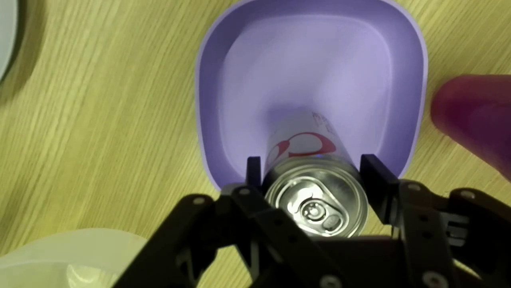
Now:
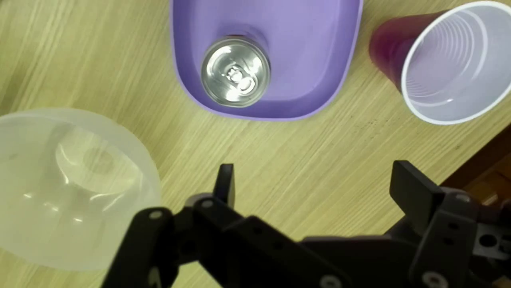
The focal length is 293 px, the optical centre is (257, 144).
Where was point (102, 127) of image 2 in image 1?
[122, 255]
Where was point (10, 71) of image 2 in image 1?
[9, 186]
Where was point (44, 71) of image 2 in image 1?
[49, 182]
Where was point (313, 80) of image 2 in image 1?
hidden
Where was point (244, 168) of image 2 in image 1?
hidden
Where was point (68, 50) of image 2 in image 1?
[75, 156]
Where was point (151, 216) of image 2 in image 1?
on the gripper
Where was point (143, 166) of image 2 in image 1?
out of view
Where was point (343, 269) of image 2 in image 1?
on the gripper
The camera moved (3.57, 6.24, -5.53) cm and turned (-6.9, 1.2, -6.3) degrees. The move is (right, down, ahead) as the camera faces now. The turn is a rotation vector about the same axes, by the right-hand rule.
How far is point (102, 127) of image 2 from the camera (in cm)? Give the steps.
In image 1: (122, 255)
Lens distortion: small
Corrected for the turn = (122, 255) rotated by (6.9, -1.2, 6.3) degrees = (110, 202)
Shift in y = 202 − 127 = 75 px
Pixels from centre = 202 − 144 = 58 px
Depth = (focal length × move down − pixels from centre × move ahead) ÷ shift = (293 × 6.24 − 58 × (-5.53)) ÷ 75 = (1828.32 − (-320.74)) ÷ 75 = 2149.06 ÷ 75 = 28.7 cm
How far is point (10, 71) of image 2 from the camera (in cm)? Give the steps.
In image 1: (9, 186)
Lens distortion: small
Corrected for the turn = (9, 186) rotated by (6.9, -1.2, 6.3) degrees = (-2, 123)
Shift in y = 123 − 71 = 52 px
Pixels from centre = 123 − 144 = -21 px
Depth = (focal length × move down − pixels from centre × move ahead) ÷ shift = (293 × 6.24 − (-21) × (-5.53)) ÷ 52 = (1828.32 − 116.13) ÷ 52 = 1712.19 ÷ 52 = 32.9 cm
